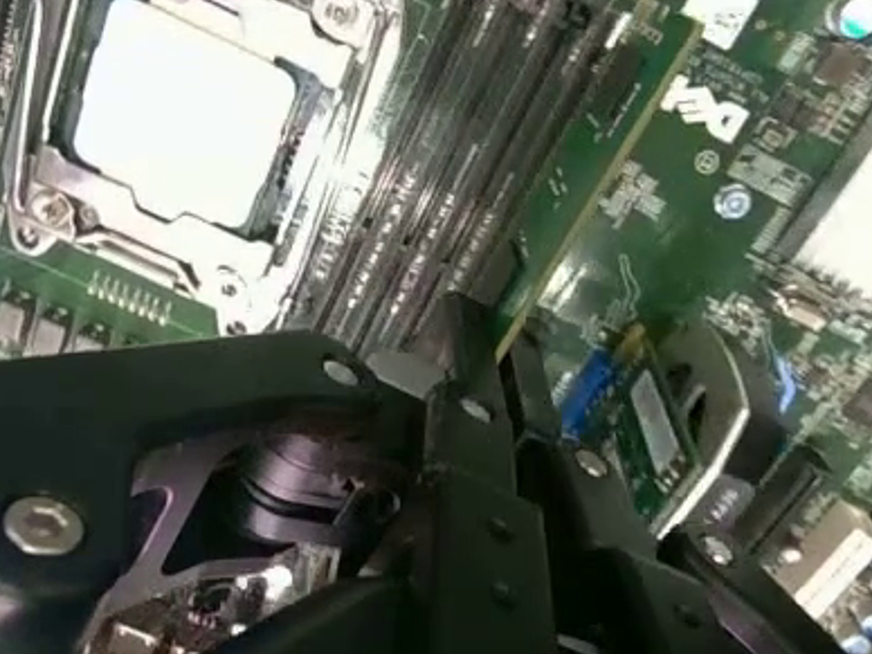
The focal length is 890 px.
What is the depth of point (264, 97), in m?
0.194
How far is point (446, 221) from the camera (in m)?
0.210
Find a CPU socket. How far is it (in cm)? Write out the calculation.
Pixel: (205, 64)
Edges: (21, 61), (351, 148)
Apparent size = √((351 - 21)² + (148 - 61)²) = 341 px
Physical size ≈ 7.6 cm
Distance from the camera = focal length × physical size / apparent size = 890 × 7.6 / 341 = 19.8 cm
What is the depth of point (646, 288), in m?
0.216
